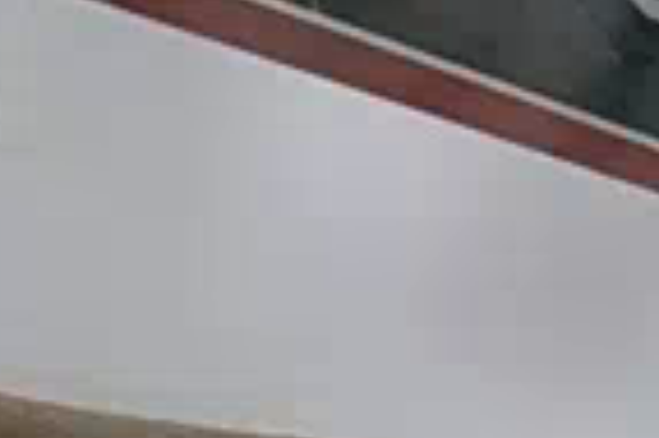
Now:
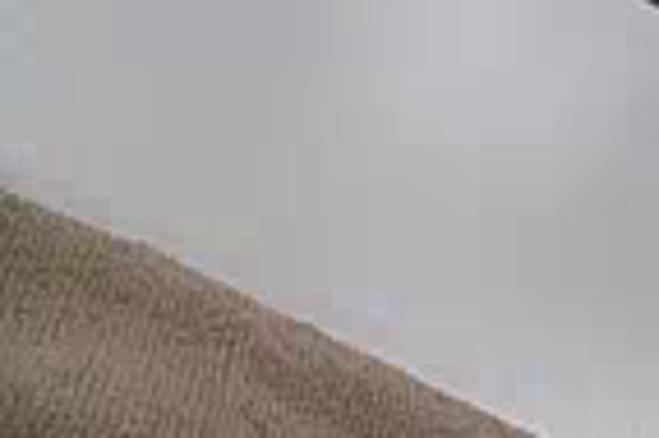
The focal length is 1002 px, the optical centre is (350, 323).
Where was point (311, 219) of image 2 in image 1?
[355, 367]
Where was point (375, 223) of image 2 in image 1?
[390, 362]
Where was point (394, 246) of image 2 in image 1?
[404, 374]
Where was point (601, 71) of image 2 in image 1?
[500, 222]
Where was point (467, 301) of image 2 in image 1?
[452, 400]
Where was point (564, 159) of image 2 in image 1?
[489, 293]
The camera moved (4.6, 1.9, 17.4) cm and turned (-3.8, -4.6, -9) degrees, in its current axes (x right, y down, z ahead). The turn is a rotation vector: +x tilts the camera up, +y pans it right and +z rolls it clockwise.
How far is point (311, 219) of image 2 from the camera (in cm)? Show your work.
In image 1: (355, 367)
Lens distortion: small
With the camera's turn undone = (355, 367) rotated by (3.8, 4.6, 9) degrees = (434, 307)
Shift in x = 434 - 311 = 123 px
Pixels from centre = 434 - 350 = 84 px
Depth = (focal length * move right - pixels from centre * move ahead) / shift = (1002 * 4.6 - 84 * 17.4) / 123 = (4609.2 - 1461.6) / 123 = 3147.6 / 123 = 25.6 cm
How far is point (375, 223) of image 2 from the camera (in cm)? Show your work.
In image 1: (390, 362)
Lens distortion: small
With the camera's turn undone = (390, 362) rotated by (3.8, 4.6, 9) degrees = (469, 308)
Shift in x = 469 - 375 = 94 px
Pixels from centre = 469 - 350 = 119 px
Depth = (focal length * move right - pixels from centre * move ahead) / shift = (1002 * 4.6 - 119 * 17.4) / 94 = (4609.2 - 2070.6) / 94 = 2538.6 / 94 = 27.0 cm
